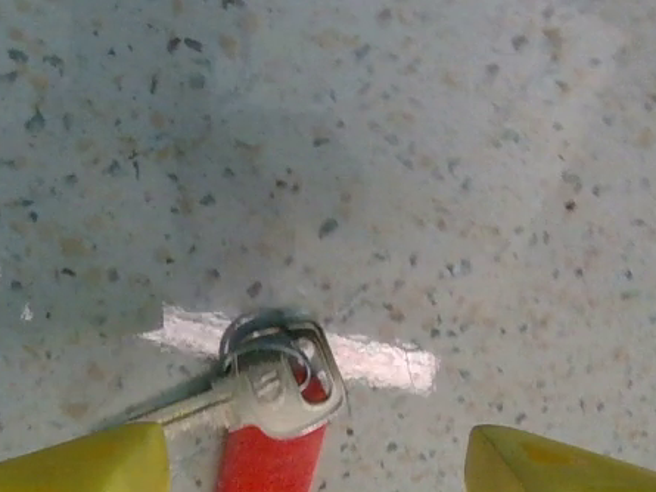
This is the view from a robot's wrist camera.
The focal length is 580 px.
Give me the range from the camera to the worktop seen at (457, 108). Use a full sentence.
The z-distance from the camera to the worktop seen at (457, 108) is 10.8 cm.

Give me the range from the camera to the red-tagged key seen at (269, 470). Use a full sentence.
The z-distance from the camera to the red-tagged key seen at (269, 470) is 12.9 cm.

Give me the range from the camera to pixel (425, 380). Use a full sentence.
The z-distance from the camera to pixel (425, 380) is 13.4 cm.

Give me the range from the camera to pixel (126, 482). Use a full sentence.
The z-distance from the camera to pixel (126, 482) is 7.5 cm.

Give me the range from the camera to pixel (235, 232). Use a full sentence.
The z-distance from the camera to pixel (235, 232) is 10.6 cm.

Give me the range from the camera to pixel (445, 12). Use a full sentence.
The z-distance from the camera to pixel (445, 12) is 10.1 cm.

